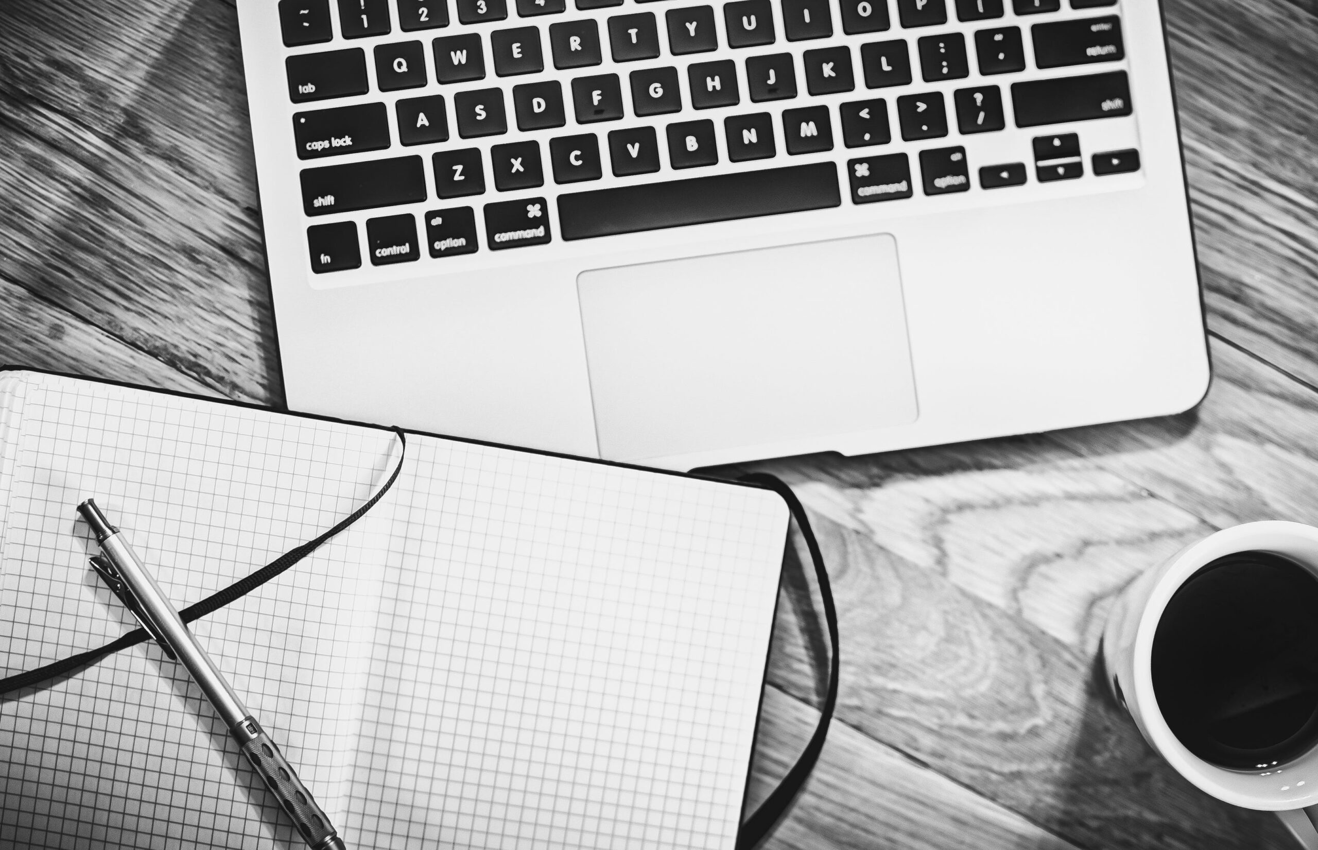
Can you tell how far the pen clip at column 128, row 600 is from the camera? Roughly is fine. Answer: Roughly 35 cm from the viewpoint.
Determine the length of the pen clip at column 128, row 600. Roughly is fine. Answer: It's about 4 cm long.
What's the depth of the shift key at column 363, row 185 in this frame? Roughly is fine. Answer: Roughly 38 cm.
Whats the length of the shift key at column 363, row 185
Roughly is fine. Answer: 4 cm or so.
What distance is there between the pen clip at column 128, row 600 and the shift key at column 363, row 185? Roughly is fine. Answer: Around 15 cm, point to point.
